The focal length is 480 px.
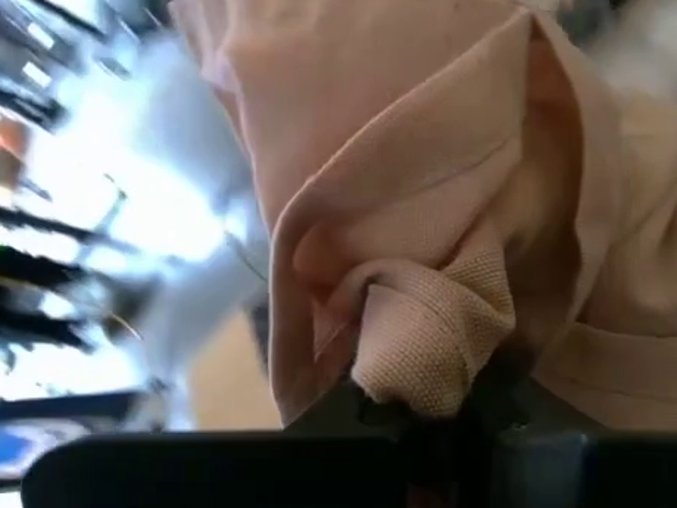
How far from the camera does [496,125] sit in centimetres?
9.7

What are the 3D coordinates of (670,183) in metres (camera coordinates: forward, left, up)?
(0.165, -0.122, 0.026)

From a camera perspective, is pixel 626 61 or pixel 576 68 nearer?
pixel 576 68

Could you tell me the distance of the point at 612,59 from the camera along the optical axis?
0.748 feet

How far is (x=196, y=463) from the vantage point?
35 mm

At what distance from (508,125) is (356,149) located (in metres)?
0.03

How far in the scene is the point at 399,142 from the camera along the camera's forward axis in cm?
9.4

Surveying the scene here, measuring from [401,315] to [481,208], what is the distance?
0.03 m

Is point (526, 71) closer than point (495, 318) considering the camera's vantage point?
No

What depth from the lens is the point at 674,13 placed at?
21.3 centimetres

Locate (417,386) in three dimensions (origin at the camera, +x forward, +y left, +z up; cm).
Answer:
(6.9, -1.2, -1.9)

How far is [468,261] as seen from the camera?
0.09 metres

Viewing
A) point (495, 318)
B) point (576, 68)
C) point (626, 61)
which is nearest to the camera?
point (495, 318)

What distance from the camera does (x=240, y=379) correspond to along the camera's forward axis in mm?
366

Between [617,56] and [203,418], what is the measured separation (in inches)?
14.59

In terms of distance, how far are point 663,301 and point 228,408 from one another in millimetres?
305

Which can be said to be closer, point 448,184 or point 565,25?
point 448,184

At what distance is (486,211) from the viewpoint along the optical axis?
3.85 inches

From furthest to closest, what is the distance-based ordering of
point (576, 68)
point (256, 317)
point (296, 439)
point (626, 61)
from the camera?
point (256, 317), point (626, 61), point (576, 68), point (296, 439)

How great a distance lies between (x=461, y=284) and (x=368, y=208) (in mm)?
26

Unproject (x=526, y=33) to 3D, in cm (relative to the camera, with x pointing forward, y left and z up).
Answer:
(10.1, -4.1, 4.8)

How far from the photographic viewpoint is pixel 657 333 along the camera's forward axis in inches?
6.07
